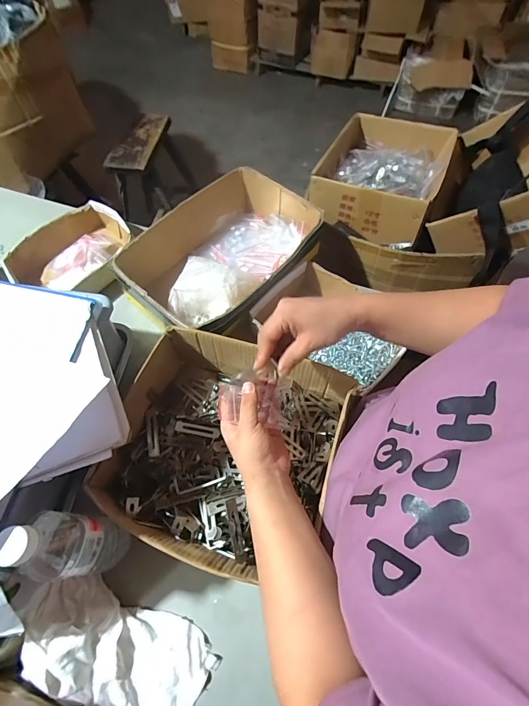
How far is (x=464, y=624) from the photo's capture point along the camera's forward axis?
0.595 ft

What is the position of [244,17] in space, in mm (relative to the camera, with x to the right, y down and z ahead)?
(-118, -1955, 2060)

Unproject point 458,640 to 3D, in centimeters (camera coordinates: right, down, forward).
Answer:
(9.8, 14.4, 17.8)

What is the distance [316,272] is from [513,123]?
52.8cm

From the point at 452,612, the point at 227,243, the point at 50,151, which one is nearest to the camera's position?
the point at 452,612

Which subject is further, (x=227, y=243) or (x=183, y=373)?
(x=227, y=243)

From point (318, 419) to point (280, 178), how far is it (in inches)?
78.47

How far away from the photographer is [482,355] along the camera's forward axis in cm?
26.6

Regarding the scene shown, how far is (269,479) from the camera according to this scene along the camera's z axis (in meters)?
0.390

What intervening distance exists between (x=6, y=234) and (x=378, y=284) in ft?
2.765

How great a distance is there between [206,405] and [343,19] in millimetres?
2502

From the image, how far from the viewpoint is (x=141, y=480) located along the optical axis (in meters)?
0.497

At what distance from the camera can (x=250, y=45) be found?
2.245 metres

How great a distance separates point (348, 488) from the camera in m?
0.371

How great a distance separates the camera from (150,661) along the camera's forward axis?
0.445 metres

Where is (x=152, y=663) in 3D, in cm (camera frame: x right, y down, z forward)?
(-14.1, 39.0, 44.4)

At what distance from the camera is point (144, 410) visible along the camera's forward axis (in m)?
0.543

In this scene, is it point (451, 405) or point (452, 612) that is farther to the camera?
point (451, 405)

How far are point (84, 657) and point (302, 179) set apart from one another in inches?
85.64

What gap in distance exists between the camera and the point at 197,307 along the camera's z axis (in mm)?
634

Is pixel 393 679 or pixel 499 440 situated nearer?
pixel 393 679

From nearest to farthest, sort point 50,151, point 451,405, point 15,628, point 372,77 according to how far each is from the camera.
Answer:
point 451,405
point 15,628
point 50,151
point 372,77

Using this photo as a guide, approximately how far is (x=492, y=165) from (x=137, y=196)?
1.549 metres
